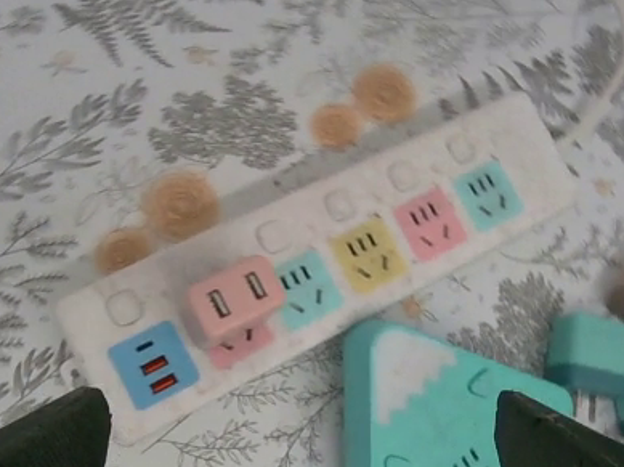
Relative to my fingers, the pink plug is on my left.
The approach depth from the fingertips to the pink plug is about 3.9 inches.
The estimated depth of the strip from the camera is 14.4 inches.
The strip lies to the gripper's right.
